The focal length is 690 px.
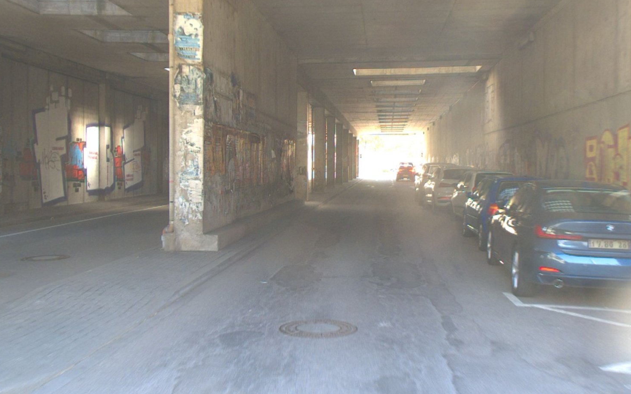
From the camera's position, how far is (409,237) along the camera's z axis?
15.6m

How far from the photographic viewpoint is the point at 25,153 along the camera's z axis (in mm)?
22635

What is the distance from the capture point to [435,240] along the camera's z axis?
15.1 metres

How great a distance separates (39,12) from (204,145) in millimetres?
7948

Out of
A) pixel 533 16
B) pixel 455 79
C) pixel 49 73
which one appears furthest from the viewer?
pixel 455 79

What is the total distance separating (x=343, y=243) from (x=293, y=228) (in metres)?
3.09

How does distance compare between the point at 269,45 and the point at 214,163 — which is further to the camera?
the point at 269,45

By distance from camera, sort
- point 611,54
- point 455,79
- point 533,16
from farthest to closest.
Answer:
1. point 455,79
2. point 533,16
3. point 611,54

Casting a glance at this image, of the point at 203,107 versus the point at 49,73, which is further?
the point at 49,73

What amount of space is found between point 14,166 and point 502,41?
15595 mm

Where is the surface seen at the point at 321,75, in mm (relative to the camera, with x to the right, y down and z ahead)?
(242, -4571, 27196)

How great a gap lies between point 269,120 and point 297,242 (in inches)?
191

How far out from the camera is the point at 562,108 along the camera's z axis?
16001mm

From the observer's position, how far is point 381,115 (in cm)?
5009

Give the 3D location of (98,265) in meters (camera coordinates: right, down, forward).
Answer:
(-3.45, 1.04, 11.28)

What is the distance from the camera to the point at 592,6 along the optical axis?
13715 millimetres

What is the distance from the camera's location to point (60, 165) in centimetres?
2507

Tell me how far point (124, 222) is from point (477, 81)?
55.8 ft

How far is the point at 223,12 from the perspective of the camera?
13.0 metres

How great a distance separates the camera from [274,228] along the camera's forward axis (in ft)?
52.8

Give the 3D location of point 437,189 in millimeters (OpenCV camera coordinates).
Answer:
(3963, -228, 22368)

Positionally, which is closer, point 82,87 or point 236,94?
point 236,94

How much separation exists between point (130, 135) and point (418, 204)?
13397 mm
